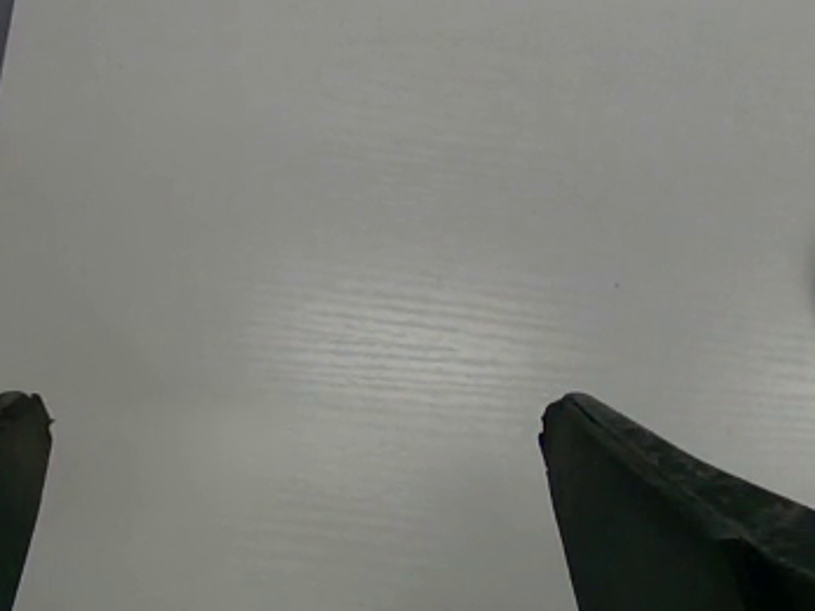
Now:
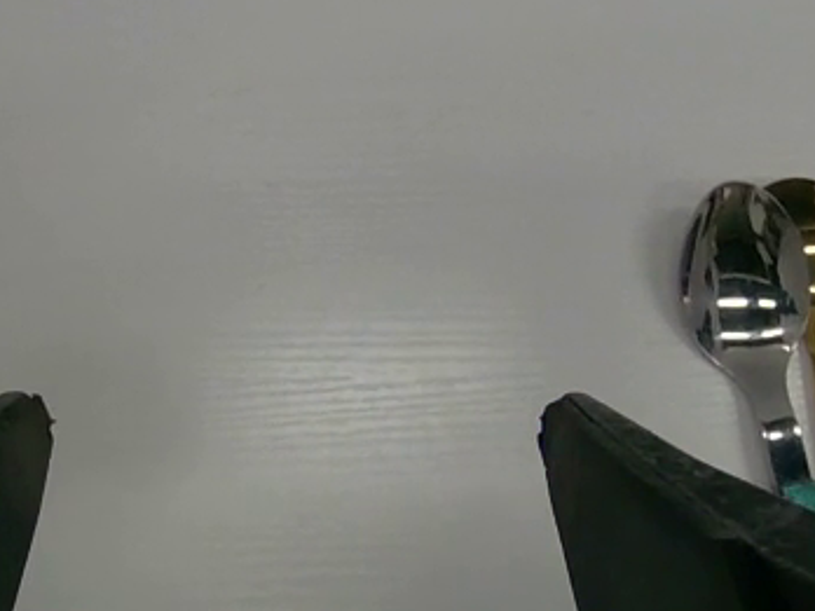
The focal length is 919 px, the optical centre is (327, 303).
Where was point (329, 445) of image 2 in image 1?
[428, 418]
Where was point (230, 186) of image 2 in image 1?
[355, 130]
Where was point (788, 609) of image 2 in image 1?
on the gripper
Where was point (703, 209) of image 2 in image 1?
out of view
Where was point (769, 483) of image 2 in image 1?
out of view
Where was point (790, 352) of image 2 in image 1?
out of view
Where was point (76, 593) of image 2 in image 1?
[144, 534]
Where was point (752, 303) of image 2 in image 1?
out of view
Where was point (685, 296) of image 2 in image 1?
out of view
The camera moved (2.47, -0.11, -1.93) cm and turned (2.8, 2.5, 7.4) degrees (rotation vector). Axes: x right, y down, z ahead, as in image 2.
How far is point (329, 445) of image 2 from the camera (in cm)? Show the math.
Same point in image 1: (428, 418)
Lens distortion: small
Without the rotation = (428, 418) rotated by (-2.8, -2.5, -7.4) degrees = (405, 452)
Disparity in x = 405 - 329 = 76 px
Pixels from centre = 405 - 327 = 78 px
Depth = (focal length * move right - pixels from centre * move ahead) / disparity = (919 * 2.47 - 78 * (-1.93)) / 76 = (2269.93 - (-150.54)) / 76 = 2420.47 / 76 = 31.8 cm
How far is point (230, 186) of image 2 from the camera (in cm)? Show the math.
Same point in image 1: (355, 130)
Lens distortion: small
Without the rotation = (355, 130) rotated by (-2.8, -2.5, -7.4) degrees = (295, 176)
Disparity in x = 295 - 230 = 65 px
Pixels from centre = 295 - 327 = -32 px
Depth = (focal length * move right - pixels from centre * move ahead) / disparity = (919 * 2.47 - (-32) * (-1.93)) / 65 = (2269.93 - 61.76) / 65 = 2208.17 / 65 = 34.0 cm
